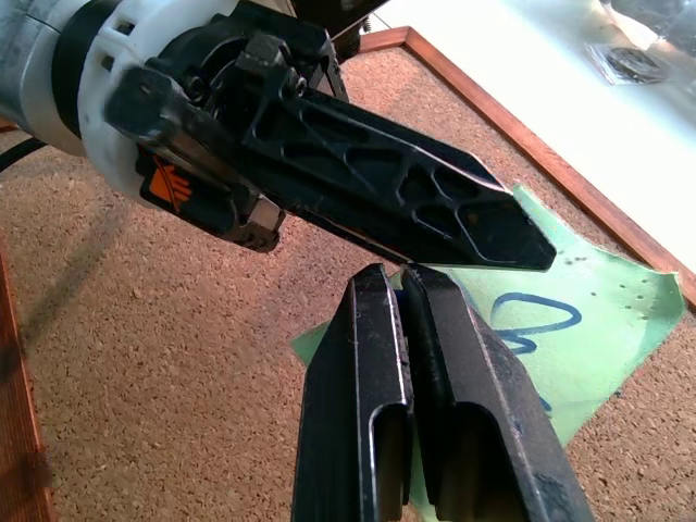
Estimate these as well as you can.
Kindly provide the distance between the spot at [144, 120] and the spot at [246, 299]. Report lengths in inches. It comes to 3.9 inches.
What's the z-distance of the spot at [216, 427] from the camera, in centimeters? Roughly 14.8 centimeters.
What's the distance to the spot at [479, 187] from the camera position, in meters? It's roughly 0.095 meters from the lens.
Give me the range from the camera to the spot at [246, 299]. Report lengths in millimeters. About 178 millimeters from the camera.
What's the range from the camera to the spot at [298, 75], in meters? Looks like 0.107 meters.
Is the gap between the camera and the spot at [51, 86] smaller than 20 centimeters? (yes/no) Yes.
